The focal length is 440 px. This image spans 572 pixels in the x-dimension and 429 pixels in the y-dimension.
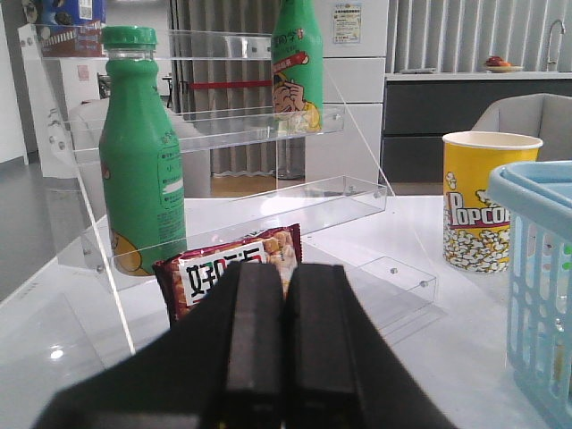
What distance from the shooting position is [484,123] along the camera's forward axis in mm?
1600

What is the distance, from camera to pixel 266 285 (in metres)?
0.101

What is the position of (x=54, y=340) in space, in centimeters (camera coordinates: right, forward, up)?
(-24.5, 46.8, -15.5)

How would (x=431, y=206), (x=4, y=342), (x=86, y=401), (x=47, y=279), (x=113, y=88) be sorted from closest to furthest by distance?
(x=86, y=401), (x=113, y=88), (x=4, y=342), (x=47, y=279), (x=431, y=206)

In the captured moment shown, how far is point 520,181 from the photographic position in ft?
1.103

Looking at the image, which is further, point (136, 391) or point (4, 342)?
point (4, 342)

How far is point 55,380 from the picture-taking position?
40.9 centimetres

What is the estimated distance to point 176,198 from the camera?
382 mm

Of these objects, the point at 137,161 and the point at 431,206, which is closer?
the point at 137,161

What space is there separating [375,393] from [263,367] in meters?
0.019

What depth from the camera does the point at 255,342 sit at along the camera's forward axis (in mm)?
80

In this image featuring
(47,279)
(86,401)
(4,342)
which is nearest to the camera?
(86,401)

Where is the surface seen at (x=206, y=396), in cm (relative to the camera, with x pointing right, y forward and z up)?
(-1.1, 6.2, -2.8)

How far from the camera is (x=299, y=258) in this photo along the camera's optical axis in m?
0.421

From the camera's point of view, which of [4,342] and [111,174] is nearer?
[111,174]

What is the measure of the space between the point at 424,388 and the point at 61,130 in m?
0.402

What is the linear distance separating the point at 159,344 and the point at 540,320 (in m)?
0.357

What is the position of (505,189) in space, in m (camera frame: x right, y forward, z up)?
(0.167, 0.338, 0.004)

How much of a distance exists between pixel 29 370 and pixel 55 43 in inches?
12.54

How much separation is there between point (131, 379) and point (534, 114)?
1.726 m

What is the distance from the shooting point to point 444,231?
2.063 ft

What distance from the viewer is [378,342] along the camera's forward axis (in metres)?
0.080

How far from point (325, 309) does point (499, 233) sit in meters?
0.555
